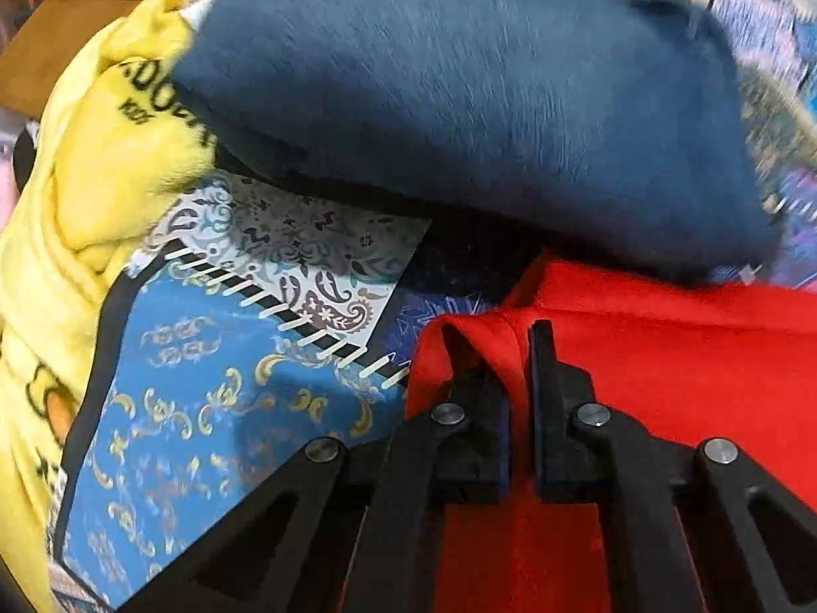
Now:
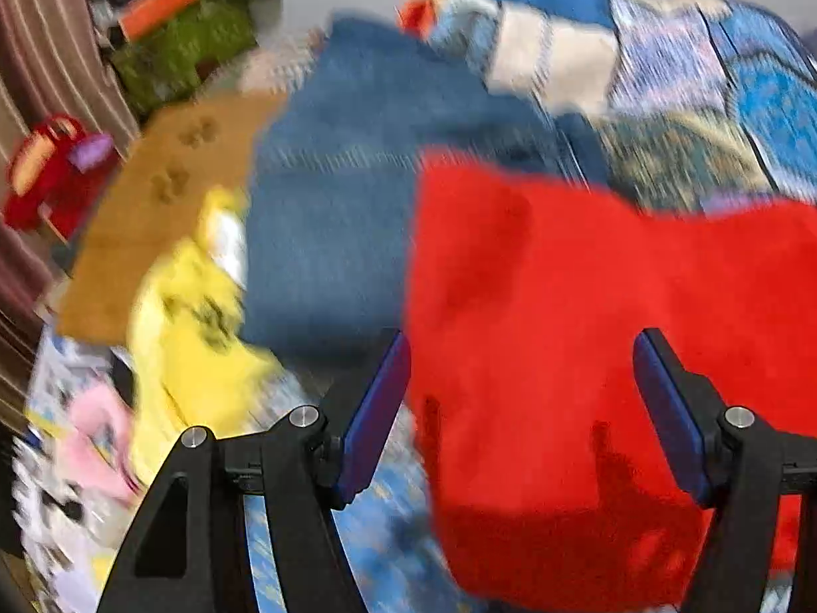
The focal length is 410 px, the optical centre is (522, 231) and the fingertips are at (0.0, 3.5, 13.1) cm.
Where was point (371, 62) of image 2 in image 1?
out of view
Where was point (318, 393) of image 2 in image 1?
[254, 236]
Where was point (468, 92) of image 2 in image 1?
out of view
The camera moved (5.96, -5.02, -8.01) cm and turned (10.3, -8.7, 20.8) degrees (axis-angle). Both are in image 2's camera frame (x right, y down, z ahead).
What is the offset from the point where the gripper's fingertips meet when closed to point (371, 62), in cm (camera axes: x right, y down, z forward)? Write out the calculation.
In image 1: out of view, so can't triangulate
Estimated depth ≈ 25.8 cm
Right of the camera ≈ -10.7 cm
Down from the camera ≈ -12.0 cm
From the fingertips = (right, down, depth) − fingertips = (-10.7, -12.0, 25.8) − (0.0, 3.5, 13.1) = (-10.7, -15.5, 12.7) cm
If I closed now, would that point be between the fingertips? no
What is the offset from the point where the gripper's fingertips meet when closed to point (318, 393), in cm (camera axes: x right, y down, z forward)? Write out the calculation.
In image 1: (254, 236)
Lens distortion: too large to triangulate
Estimated depth ≈ 25.6 cm
Right of the camera ≈ -15.0 cm
Down from the camera ≈ 11.9 cm
From the fingertips = (right, down, depth) − fingertips = (-15.0, 11.9, 25.6) − (0.0, 3.5, 13.1) = (-15.0, 8.4, 12.5) cm
If I closed now, would that point be between the fingertips? no
